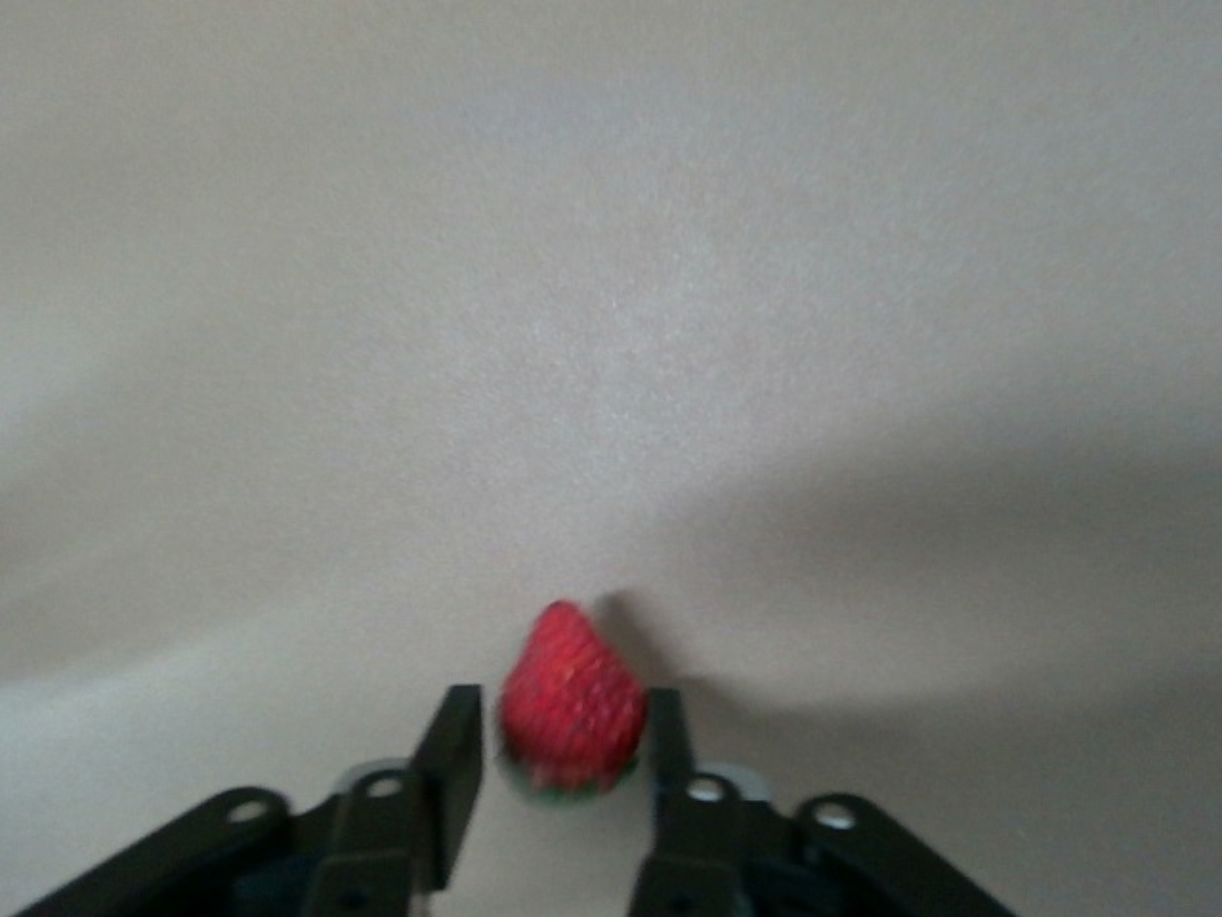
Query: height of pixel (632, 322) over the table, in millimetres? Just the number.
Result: 0
